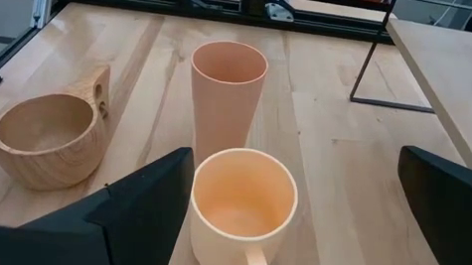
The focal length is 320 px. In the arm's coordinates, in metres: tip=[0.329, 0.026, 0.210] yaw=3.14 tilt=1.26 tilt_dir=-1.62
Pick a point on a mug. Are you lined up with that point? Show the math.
Mug: pixel (242, 207)
Where the gripper would land if it went straight down: below the picture
Error right in the picture ≈ -0.004 m
Error up in the picture ≈ 0.115 m
Picture right, in the arm's axes = (cos(yaw), sin(yaw)) = (cos(3.14), sin(3.14)) = (-1.000, 0.002)
Picture up, in the arm's axes = (-sin(yaw), cos(yaw)) = (-0.002, -1.000)
Move = error right × picture right + error up × picture up = -0.004 × (-1.000, 0.002) + 0.115 × (-0.002, -1.000) = (0.004, -0.115) m
Goal = tip + move = (0.329, 0.026) + (0.004, -0.115) = (0.333, -0.089) m
Length of the move = √(0.004² + (-0.115)²) = 0.115 m
Lined up (within 0.02 m)? 0.115 ≥ 0.02, so no
